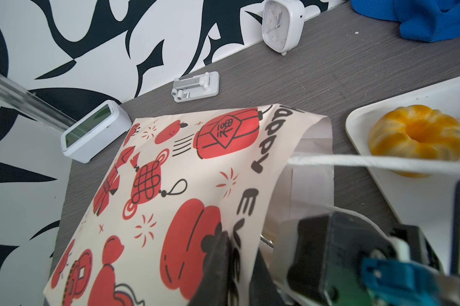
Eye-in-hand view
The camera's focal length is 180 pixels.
<question>Could you tell me the side and height adjustment to line the gripper up with the small grey-white folding stand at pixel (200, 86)? Use a full sentence.</question>
<answer>The move is 7.0 centimeters to the left and 1.6 centimeters up.</answer>
<question>Check the distance from my fingertips to the white tray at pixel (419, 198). Tell me briefly.</question>
<answer>About 27.3 centimeters from the white tray.</answer>
<question>How far is the paper bag at pixel (197, 167) from where the fingertips are? Use a full sentence.</question>
<answer>The fingertips are 6.8 centimeters from the paper bag at pixel (197, 167).</answer>
<question>Ignoring left-right and up-down, how far ahead of the fingers along the gripper's pointing direction is the small grey-white folding stand? Tell me briefly.</question>
<answer>It's 34.8 centimeters.</answer>
